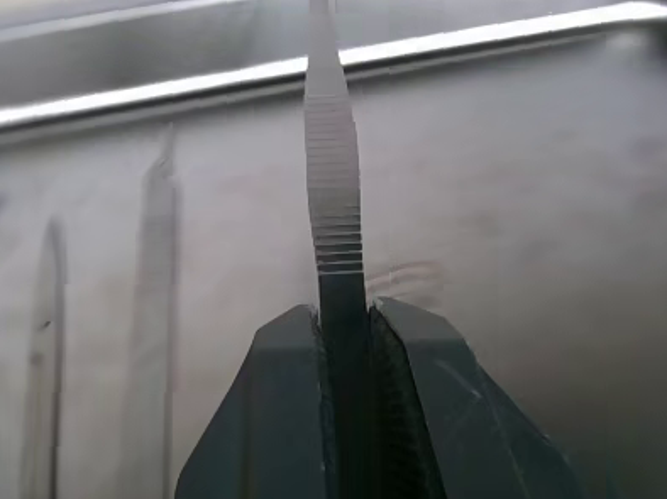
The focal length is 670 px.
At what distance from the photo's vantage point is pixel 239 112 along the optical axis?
20.1 cm

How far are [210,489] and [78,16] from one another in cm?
16.4

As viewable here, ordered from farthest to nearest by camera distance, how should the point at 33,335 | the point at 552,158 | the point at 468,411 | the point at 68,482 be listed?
the point at 552,158
the point at 33,335
the point at 68,482
the point at 468,411

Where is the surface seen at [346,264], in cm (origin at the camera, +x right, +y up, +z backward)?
(0.2, -0.2, -9.2)

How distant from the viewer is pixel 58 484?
0.434ft

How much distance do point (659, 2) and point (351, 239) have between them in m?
0.181

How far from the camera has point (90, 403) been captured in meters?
0.145

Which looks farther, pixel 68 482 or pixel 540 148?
pixel 540 148

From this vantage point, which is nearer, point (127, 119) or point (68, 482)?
point (68, 482)

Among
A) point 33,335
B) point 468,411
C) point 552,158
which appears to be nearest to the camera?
point 468,411

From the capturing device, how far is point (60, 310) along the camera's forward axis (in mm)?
159

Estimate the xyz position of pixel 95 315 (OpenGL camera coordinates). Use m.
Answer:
(-0.058, -0.016, -0.158)

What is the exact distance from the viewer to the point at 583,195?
180 mm

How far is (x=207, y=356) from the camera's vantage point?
151 mm

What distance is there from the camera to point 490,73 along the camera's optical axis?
0.217 m

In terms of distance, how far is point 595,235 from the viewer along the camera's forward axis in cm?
17.1

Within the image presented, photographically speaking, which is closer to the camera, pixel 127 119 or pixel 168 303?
pixel 168 303

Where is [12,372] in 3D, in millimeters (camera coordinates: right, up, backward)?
(-74, -29, -148)

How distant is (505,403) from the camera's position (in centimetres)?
7.0

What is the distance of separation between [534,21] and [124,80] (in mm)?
131

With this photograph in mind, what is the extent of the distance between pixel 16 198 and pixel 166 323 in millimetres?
63

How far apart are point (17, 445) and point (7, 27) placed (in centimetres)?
11.7
